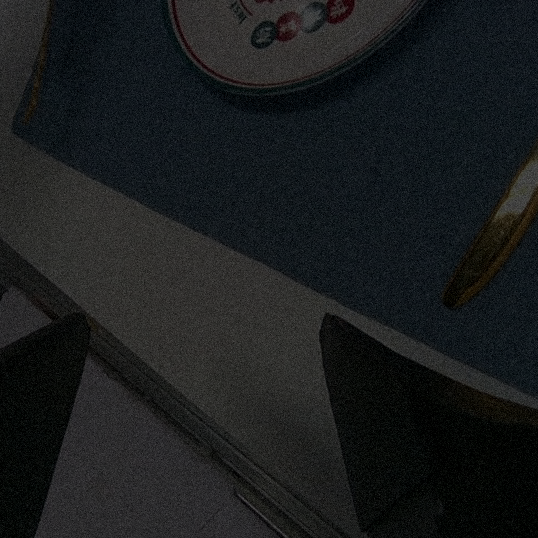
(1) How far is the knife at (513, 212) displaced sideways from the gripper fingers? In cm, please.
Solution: Right by 14.4 centimetres.
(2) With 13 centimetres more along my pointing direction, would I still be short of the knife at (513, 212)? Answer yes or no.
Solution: No.
